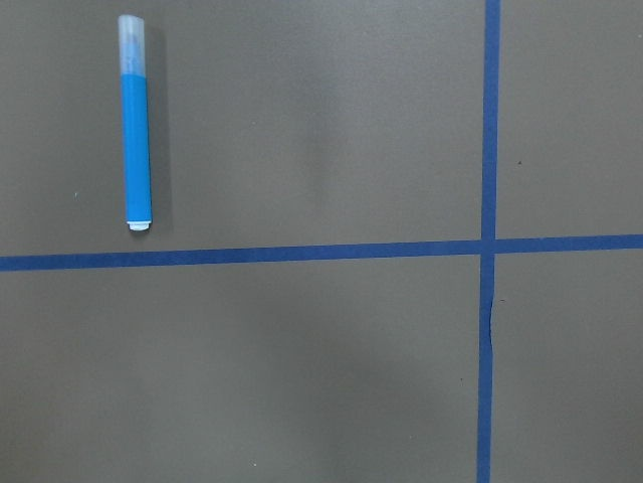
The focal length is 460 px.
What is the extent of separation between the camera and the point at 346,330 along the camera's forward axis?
0.326 meters

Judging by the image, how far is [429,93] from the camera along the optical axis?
31.0 centimetres

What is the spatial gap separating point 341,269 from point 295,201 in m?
0.056

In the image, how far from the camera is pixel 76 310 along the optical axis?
1.041 feet

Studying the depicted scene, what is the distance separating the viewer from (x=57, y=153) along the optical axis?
0.304m

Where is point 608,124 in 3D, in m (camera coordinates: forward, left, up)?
(0.317, -0.196, 0.079)

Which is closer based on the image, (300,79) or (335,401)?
(300,79)

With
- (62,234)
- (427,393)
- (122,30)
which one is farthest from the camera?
(427,393)

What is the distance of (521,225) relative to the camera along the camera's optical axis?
322 mm

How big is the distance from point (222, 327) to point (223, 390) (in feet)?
0.151

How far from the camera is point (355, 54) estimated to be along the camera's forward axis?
305mm

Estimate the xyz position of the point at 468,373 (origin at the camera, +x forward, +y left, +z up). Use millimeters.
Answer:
(334, -106, -96)

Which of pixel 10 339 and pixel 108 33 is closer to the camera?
pixel 108 33

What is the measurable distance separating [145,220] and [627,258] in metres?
0.334

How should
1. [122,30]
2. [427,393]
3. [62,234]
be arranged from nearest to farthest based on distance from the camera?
1. [122,30]
2. [62,234]
3. [427,393]

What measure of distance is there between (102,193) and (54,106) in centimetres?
6.3

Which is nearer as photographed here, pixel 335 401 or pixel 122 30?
pixel 122 30

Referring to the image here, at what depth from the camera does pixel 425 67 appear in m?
0.308

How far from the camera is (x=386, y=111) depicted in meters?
0.310

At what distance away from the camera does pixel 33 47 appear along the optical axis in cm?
29.5

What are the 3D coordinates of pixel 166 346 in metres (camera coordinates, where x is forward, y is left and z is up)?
(0.323, 0.108, -0.074)

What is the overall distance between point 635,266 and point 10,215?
1.419ft

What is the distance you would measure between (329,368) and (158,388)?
0.121m
